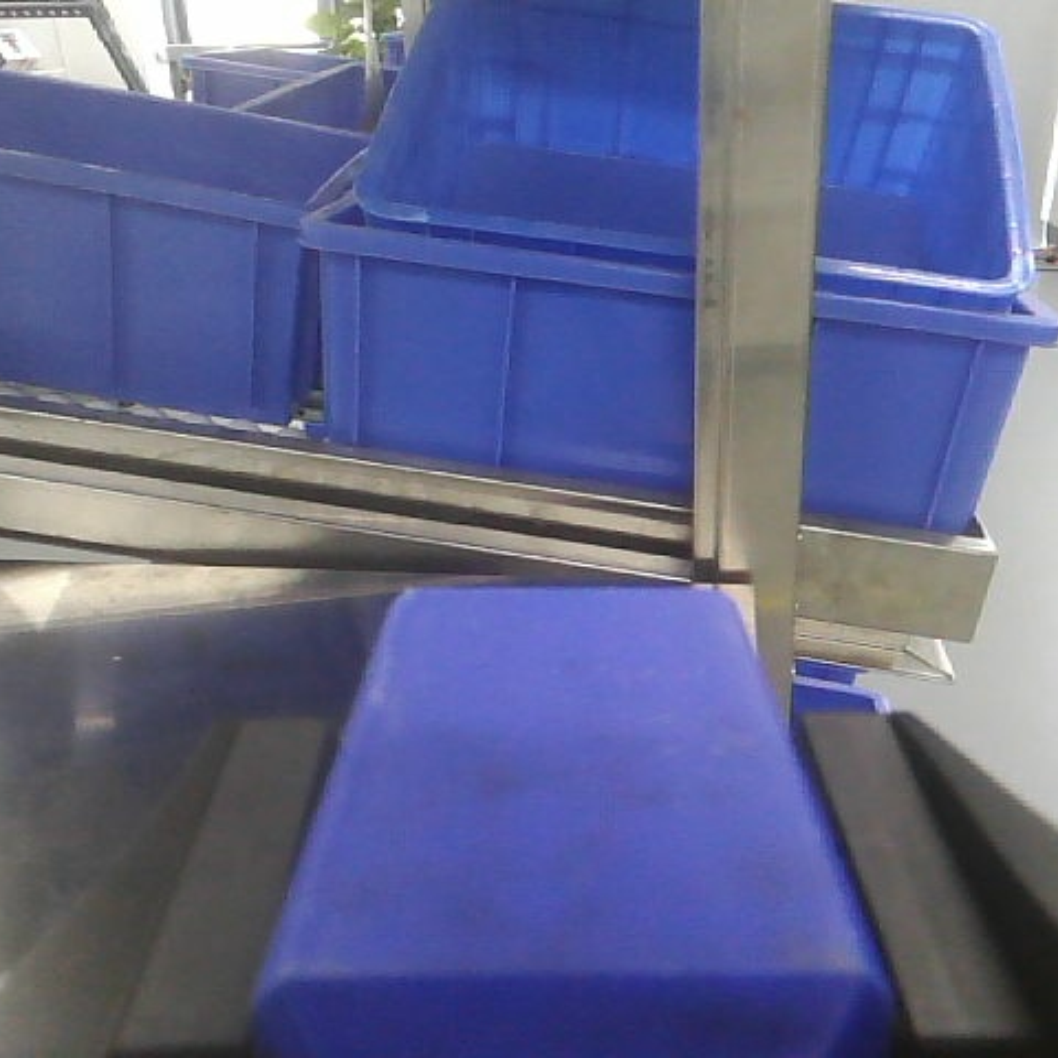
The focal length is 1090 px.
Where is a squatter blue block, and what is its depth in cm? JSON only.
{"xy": [571, 854], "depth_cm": 8.5}
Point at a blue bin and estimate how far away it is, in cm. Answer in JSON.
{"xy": [71, 236], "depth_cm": 73.5}
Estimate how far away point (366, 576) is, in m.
0.68
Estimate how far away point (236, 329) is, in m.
0.76
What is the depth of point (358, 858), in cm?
8.4
